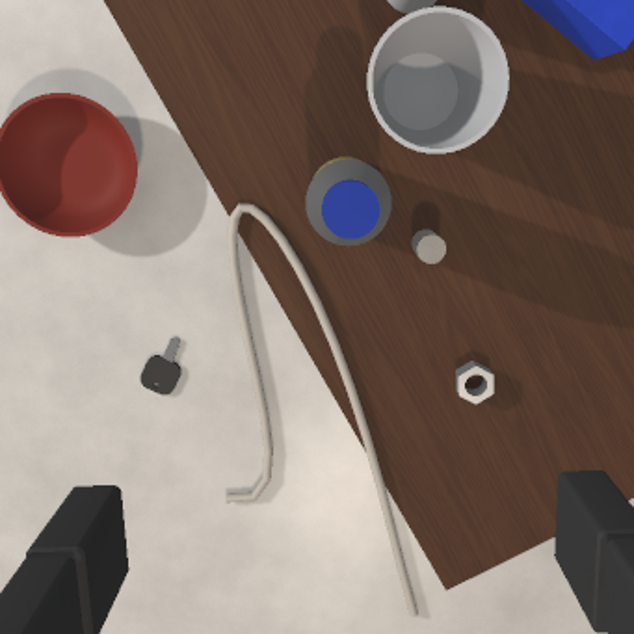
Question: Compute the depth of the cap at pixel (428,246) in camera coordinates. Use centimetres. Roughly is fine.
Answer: 45

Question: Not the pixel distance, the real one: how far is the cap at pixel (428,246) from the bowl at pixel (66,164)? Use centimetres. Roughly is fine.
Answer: 26

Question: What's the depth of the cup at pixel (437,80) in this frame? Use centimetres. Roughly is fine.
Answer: 45

